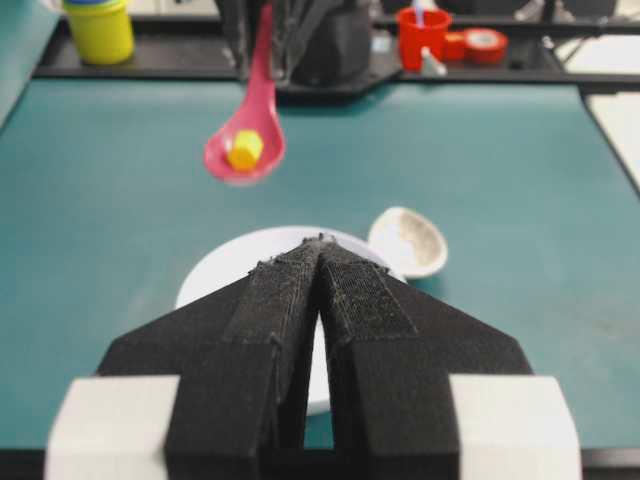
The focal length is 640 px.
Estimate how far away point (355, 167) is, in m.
0.66
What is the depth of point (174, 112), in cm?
73.6
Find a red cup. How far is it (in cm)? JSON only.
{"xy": [422, 34], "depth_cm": 82.1}
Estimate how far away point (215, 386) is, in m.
0.06
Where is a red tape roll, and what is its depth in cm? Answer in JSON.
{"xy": [485, 45], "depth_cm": 86.6}
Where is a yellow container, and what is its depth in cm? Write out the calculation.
Pixel: (98, 28)
Opposite edges: (71, 32), (132, 32)
Apparent span = 132 - 71 = 61 px
Actual span: about 7.6 cm
Distance from the camera = focal length * actual span / apparent span = 640 * 7.6 / 61 = 79.7 cm
